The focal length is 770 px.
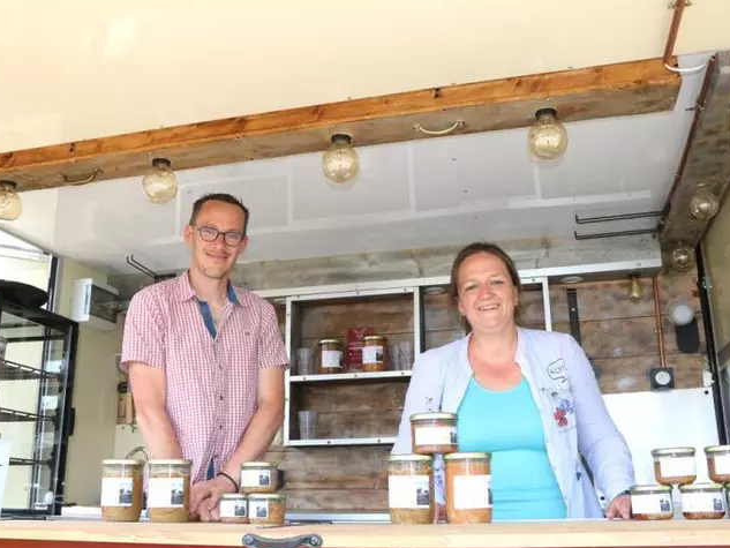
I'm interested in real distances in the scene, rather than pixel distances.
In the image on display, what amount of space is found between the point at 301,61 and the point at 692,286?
2.59 metres

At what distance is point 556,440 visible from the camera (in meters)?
1.78

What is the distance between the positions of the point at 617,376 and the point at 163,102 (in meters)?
2.65

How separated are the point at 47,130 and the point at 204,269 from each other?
1094 mm

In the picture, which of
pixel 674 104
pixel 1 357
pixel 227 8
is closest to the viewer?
pixel 227 8

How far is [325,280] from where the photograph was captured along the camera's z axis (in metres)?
4.29

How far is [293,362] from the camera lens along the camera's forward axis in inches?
160

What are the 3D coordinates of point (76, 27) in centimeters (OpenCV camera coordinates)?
(-80, -69, 215)

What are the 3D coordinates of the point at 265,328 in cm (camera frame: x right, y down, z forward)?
(-29, 16, 223)

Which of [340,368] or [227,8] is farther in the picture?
[340,368]

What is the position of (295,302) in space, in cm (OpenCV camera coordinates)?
(-37, 15, 414)

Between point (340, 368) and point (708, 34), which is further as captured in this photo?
point (340, 368)

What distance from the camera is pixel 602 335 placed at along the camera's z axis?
4035mm

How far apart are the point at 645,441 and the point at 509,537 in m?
3.11

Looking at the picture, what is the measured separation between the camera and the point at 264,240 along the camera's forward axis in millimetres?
4077

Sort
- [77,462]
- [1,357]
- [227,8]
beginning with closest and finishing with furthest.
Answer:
1. [227,8]
2. [1,357]
3. [77,462]

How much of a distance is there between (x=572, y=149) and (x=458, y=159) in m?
0.45

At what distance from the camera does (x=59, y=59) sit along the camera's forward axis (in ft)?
7.57

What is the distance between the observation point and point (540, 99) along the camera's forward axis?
7.97ft

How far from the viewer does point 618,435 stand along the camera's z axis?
1824 millimetres

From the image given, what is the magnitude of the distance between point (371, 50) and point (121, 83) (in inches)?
31.9

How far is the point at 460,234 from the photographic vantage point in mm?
4031

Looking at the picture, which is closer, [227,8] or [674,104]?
[227,8]
